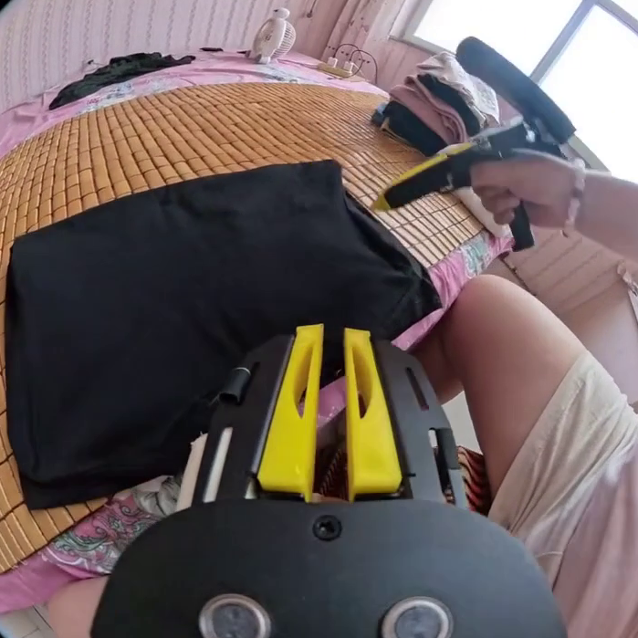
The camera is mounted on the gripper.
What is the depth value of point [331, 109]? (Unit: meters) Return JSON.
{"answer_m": 0.652}
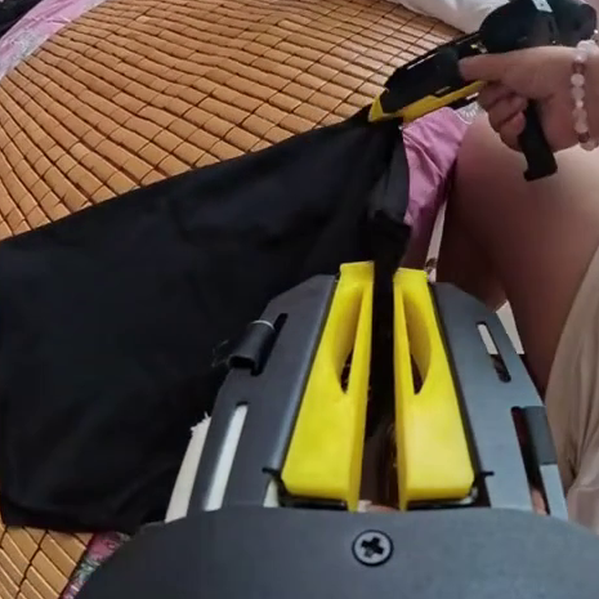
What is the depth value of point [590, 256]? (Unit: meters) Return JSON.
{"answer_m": 0.222}
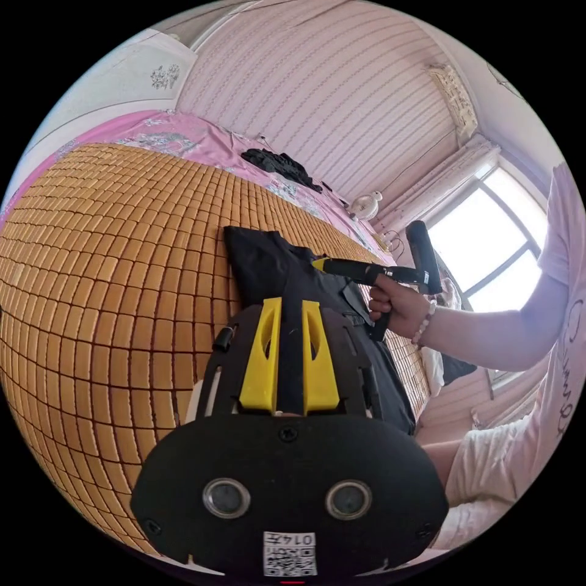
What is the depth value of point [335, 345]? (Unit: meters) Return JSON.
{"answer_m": 0.085}
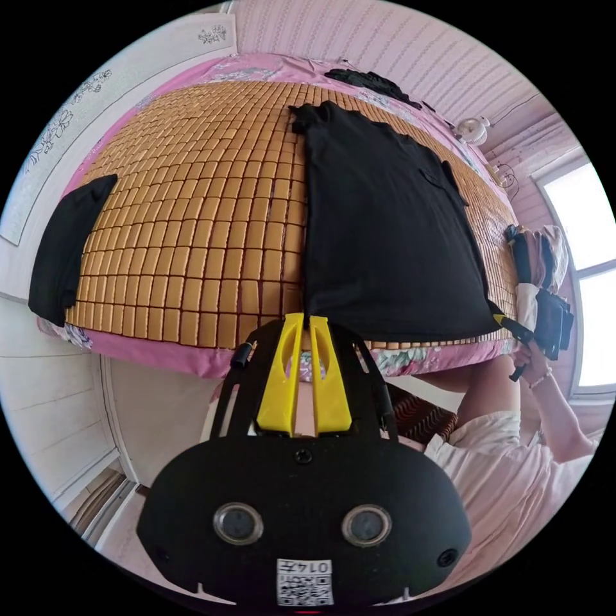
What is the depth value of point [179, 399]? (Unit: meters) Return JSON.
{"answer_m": 0.628}
